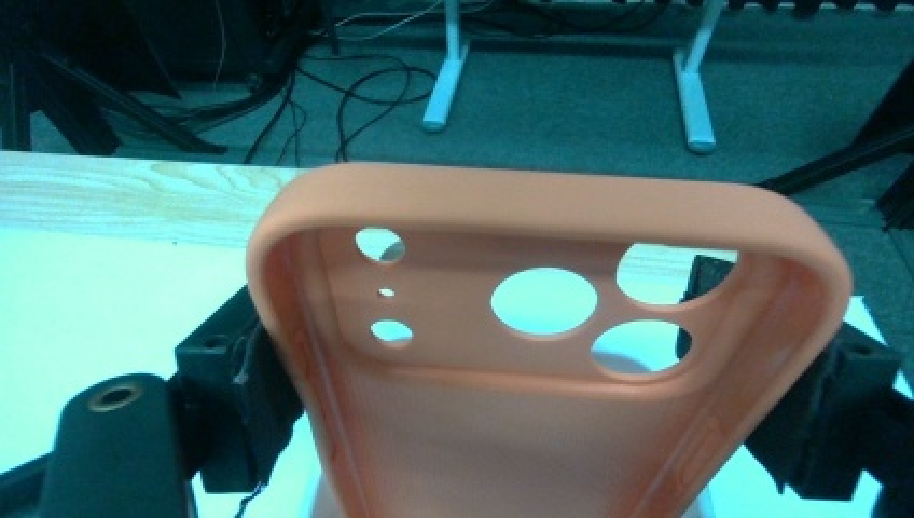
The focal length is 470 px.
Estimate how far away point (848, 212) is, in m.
1.137
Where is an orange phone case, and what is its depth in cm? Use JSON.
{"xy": [477, 424], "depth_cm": 8.8}
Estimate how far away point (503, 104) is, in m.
1.438
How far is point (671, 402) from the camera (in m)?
0.079
